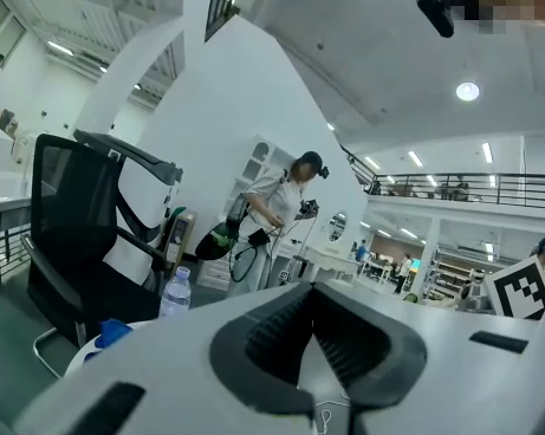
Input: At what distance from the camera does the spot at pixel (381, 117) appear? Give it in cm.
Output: 515.6 centimeters
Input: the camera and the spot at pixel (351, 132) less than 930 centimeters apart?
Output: yes
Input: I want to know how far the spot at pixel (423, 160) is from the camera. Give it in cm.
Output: 511.7 centimeters
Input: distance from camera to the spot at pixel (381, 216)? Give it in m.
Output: 5.491 meters
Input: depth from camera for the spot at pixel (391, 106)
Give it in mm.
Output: 4447 millimeters
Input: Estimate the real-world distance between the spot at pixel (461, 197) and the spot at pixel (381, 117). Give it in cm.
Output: 404.3 centimeters
